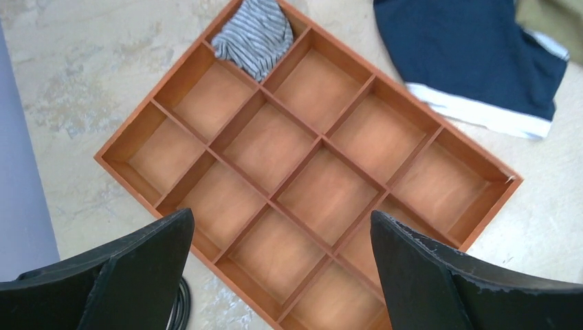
Operator: To move the olive-green garment at (547, 16) away from the middle of the image, do I slide it right or left?
Robot: Right
Operator: Would it be wrong to say the part of the olive-green garment at (547, 16) is in the left half of the picture?
Robot: Yes
